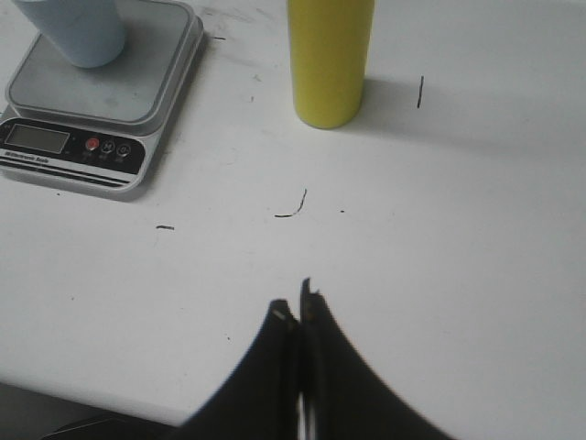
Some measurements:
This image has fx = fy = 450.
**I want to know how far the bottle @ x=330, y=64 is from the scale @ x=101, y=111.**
198 mm

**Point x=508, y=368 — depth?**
315 mm

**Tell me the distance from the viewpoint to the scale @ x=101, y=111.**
384 mm

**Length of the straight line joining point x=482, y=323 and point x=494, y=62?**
252 mm

